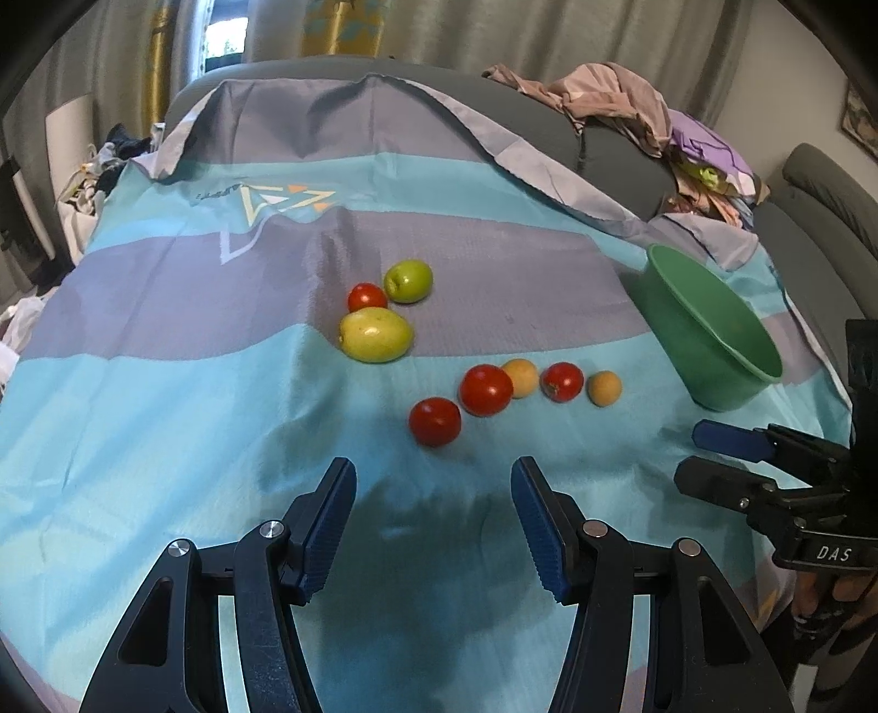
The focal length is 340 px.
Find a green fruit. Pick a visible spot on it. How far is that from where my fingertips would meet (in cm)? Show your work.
Where the fingertips would meet: at (437, 464), depth ≈ 13.1 cm
Green fruit: at (373, 335), depth ≈ 19.5 cm
Ahead = object depth − fingertip depth = 19.5 − 13.1 = 6.4 cm
Right of the fingertips ≈ -3.8 cm
Down from the fingertips ≈ -5.9 cm
Straight-line distance = √(ahead² + right² + down²) = √(6.4² + (-3.8)² + (-5.9)²) = 9.5 cm
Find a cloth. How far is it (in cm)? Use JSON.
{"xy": [187, 382], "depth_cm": 16.8}
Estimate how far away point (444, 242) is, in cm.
30.0
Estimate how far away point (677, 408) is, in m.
0.21
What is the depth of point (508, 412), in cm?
20.8
